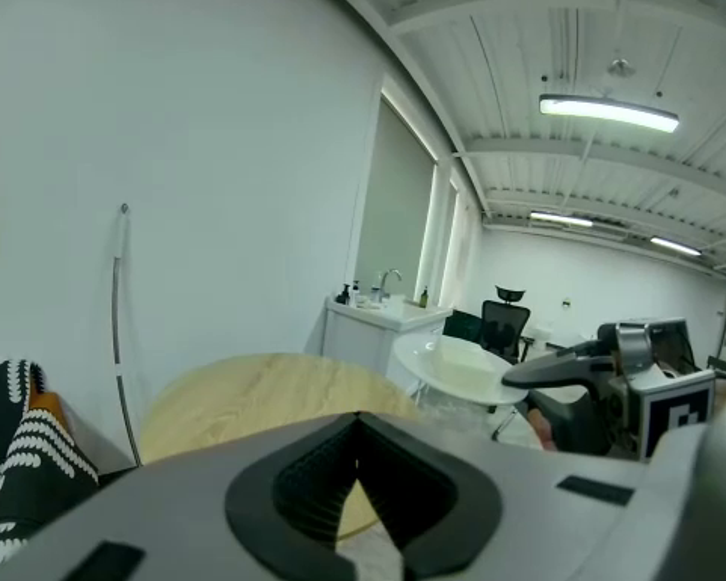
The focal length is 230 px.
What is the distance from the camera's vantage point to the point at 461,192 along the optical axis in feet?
11.190

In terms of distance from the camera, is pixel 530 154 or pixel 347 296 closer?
pixel 347 296

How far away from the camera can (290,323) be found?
45.81 inches

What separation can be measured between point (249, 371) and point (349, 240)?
3.430 ft

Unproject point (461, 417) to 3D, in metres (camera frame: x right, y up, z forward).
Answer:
(0.789, -1.002, 1.587)

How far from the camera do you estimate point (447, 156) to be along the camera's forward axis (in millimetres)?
2576

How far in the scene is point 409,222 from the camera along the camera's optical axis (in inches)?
92.56

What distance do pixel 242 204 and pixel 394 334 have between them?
907mm

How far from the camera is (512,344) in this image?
6.644ft

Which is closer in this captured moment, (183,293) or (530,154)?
(183,293)

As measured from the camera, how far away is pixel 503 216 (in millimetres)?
4423

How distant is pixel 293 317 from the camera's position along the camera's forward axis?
1.176 m

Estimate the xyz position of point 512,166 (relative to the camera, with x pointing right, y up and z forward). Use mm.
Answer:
(2233, 1881, 2882)

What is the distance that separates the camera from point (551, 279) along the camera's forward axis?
3.936m

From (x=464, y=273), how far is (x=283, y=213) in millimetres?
3860

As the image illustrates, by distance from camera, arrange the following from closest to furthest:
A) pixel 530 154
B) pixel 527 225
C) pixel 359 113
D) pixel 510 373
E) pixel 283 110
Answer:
pixel 510 373
pixel 283 110
pixel 359 113
pixel 530 154
pixel 527 225

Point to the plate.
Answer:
[464, 367]

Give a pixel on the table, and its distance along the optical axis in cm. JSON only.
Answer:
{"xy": [260, 387], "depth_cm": 49.7}

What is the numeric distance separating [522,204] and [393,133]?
10.532 feet
